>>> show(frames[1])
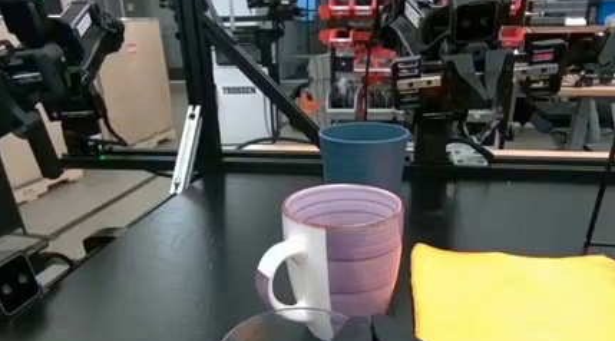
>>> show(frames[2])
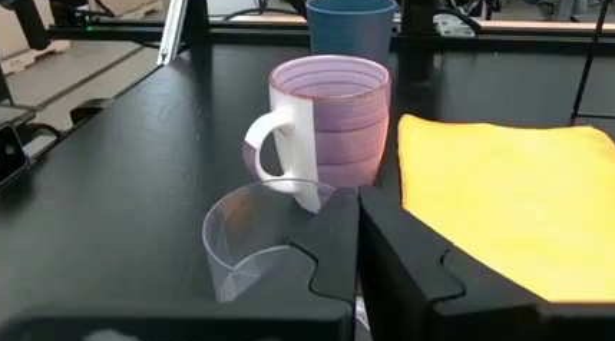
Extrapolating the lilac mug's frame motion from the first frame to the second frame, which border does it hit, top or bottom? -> Top.
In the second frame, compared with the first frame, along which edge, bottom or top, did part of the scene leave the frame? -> Top.
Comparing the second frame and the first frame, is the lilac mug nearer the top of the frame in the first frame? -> No.
